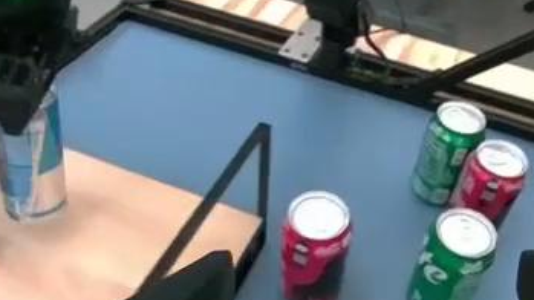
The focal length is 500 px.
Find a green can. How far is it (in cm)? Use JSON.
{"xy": [456, 127], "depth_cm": 54.1}
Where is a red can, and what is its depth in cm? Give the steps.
Location: (317, 230)
Opposite edges: (282, 247), (346, 252)
Apparent span = √((346 - 282)² + (252 - 247)²) = 64 px
Real span ≈ 5.8 cm
Distance from the camera = focal length × real span / apparent span = 500 × 5.8 / 64 = 45.3 cm
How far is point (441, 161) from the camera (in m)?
0.566
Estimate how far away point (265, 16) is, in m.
0.886
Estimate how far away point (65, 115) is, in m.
0.671
